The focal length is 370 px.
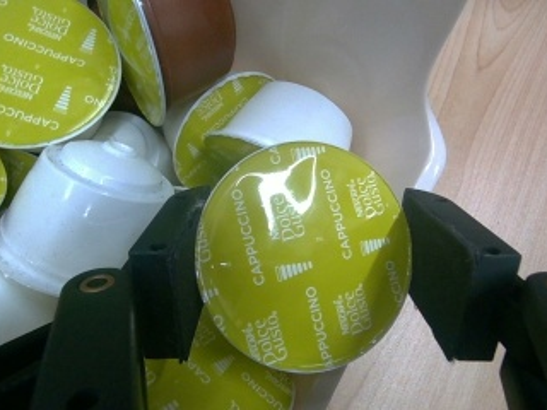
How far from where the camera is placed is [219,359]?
86mm

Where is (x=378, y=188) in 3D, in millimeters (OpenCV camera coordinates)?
(25, -4, 88)

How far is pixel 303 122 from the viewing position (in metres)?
0.107

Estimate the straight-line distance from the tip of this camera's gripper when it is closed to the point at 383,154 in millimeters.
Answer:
45

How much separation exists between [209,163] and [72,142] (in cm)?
3.9

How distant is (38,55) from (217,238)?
80 mm

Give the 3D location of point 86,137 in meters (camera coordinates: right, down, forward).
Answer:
(-0.057, -0.020, 0.112)

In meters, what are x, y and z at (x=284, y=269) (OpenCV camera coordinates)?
(0.003, 0.015, 0.084)

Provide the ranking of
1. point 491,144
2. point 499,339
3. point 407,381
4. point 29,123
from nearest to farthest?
point 499,339
point 29,123
point 407,381
point 491,144

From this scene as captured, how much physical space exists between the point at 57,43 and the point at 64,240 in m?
0.062

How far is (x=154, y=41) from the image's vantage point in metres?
0.095

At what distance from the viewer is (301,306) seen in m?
0.084

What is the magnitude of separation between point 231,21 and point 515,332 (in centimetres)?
11.1

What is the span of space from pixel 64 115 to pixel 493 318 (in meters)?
0.119

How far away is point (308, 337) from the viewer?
0.084 metres

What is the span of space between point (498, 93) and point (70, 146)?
20.1 cm

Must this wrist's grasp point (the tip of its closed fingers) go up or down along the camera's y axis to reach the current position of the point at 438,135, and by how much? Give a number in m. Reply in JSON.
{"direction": "up", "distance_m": 0.030}

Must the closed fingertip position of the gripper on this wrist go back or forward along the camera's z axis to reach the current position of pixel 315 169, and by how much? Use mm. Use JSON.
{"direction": "back", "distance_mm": 27}

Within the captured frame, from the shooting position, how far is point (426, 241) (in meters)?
0.087

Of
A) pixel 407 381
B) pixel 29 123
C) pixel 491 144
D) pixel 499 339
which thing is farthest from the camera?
pixel 491 144

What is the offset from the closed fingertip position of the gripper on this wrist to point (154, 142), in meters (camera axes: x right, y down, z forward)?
(-0.048, -0.028, 0.007)

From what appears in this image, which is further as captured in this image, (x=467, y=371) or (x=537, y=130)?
(x=537, y=130)

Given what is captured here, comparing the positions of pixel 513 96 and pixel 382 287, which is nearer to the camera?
pixel 382 287

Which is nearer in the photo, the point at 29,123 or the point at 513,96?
the point at 29,123

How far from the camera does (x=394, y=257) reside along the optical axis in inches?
3.45

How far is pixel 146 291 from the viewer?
72 mm

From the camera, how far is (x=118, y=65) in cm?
11.5
